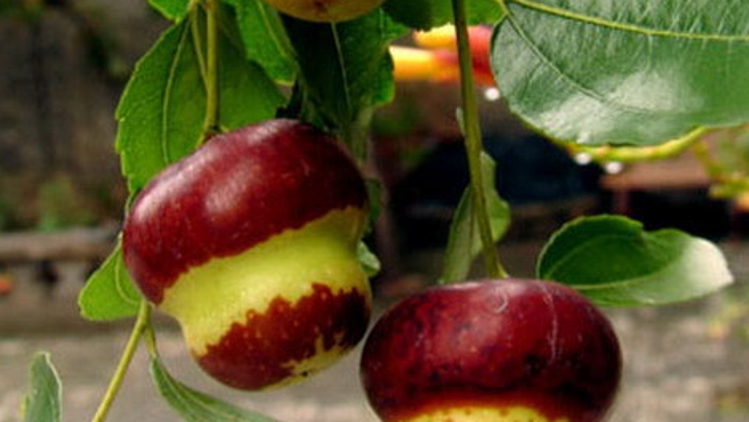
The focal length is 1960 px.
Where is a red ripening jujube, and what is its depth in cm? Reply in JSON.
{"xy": [489, 406], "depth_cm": 21.2}
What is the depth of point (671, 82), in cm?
21.2
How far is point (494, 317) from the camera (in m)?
0.212
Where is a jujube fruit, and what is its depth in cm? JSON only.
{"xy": [257, 251], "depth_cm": 21.7}
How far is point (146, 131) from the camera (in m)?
0.265
